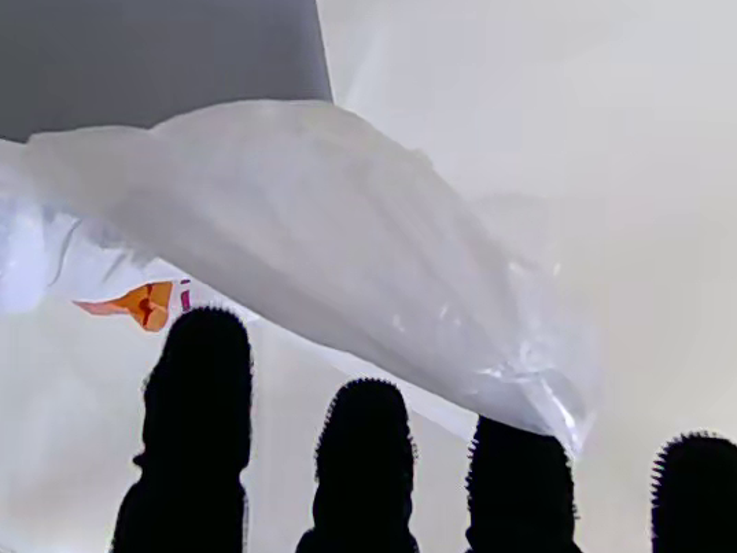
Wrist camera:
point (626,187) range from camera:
449 mm.
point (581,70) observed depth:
455 mm.
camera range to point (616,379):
457 mm.
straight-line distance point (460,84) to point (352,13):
91 mm.
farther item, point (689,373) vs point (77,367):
Point (77,367).
